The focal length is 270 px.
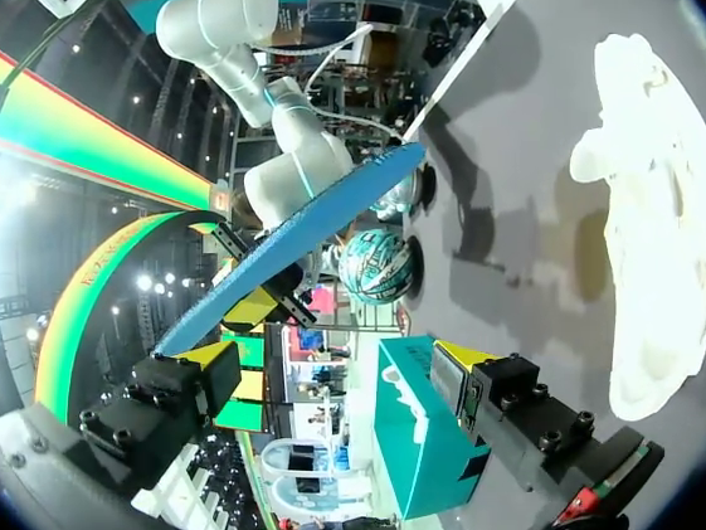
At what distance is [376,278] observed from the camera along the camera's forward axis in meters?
0.718

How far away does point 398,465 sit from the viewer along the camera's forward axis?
51.3cm

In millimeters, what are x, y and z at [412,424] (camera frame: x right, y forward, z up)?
(179, 686, -484)

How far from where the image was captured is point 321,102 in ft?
7.580

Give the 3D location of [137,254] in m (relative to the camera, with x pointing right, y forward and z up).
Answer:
(-3.948, 3.723, 0.119)

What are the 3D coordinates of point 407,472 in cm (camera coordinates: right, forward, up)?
(13.0, 48.1, -49.5)

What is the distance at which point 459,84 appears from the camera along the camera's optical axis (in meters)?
0.440

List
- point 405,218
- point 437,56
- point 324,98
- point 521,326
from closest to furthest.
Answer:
point 521,326, point 405,218, point 437,56, point 324,98

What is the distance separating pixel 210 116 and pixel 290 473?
8.708 meters

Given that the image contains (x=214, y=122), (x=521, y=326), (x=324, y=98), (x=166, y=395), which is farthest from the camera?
(x=214, y=122)

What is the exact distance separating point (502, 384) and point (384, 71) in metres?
3.069

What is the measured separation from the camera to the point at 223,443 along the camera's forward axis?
17.771ft

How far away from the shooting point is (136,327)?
391.6 centimetres

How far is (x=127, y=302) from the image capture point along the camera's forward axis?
371.6 centimetres

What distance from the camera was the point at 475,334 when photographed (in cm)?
45.6

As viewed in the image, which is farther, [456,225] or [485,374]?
[456,225]

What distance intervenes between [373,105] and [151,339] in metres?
5.849

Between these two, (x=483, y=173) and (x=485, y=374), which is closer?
(x=485, y=374)

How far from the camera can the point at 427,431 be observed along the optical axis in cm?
31.8

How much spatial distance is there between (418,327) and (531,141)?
2.008ft

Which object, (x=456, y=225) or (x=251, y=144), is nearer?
(x=456, y=225)

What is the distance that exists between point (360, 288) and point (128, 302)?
17.385 ft

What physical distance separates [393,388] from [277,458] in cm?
579.1
